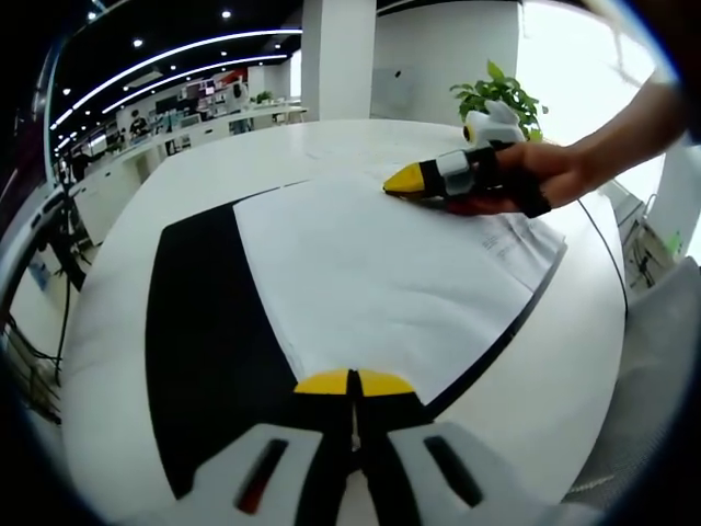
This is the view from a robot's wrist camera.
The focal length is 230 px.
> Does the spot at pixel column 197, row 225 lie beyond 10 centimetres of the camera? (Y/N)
Y.
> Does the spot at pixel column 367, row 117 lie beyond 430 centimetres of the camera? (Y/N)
N.
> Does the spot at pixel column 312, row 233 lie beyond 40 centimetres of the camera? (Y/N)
N.
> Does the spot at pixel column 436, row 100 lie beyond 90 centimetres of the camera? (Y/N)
Y.
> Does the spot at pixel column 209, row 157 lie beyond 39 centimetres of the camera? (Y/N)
Y.
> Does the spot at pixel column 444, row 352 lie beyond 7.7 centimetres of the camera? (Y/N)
Y.
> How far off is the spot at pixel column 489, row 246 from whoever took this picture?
Roughly 20.5 centimetres.
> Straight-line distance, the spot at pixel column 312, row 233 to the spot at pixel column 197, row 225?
Roughly 15.7 centimetres.
